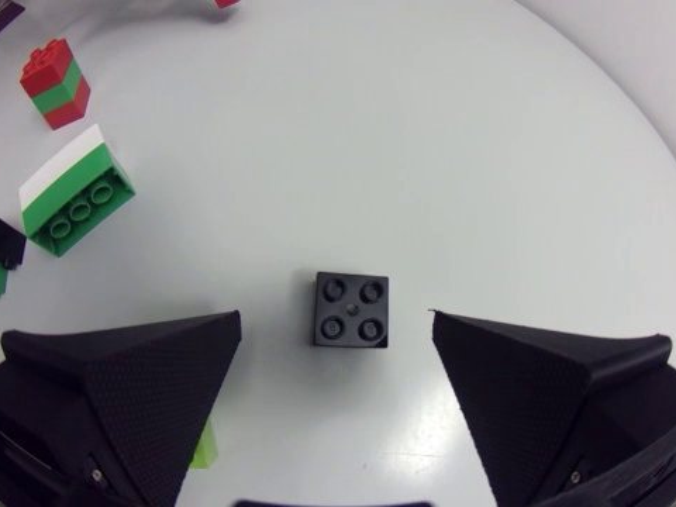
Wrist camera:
1. Between the black duplo brick at 352,310 and the surface at 318,221, what's closest to the camera? Return JSON.
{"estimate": "black duplo brick at 352,310"}
2. Based on this photo, what's the distance between the black duplo brick at 352,310 and the surface at 318,221, in cm? Return JSON.
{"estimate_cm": 5.3}
3. Checking: how far is the surface at 354,437 from the surface at 378,333, in cm? Return JSON.
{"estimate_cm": 5.4}
4. Say which is nearer to the lens: the surface at 378,333 or the surface at 176,140. Return JSON.
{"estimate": "surface at 378,333"}
5. Could you tell me how far apart the surface at 355,21 and the surface at 345,283 really are, in cm? Return JSON.
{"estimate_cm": 23.4}
6. Depth ordering question: the surface at 345,283 in front of the surface at 355,21 relative to the camera? Return JSON.
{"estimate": true}
7. From the camera, how far is the surface at 289,68, in cm? Return JSON.
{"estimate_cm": 19.5}
8. What is the depth value of the surface at 354,437, in cm? Return JSON.
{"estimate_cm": 13.2}
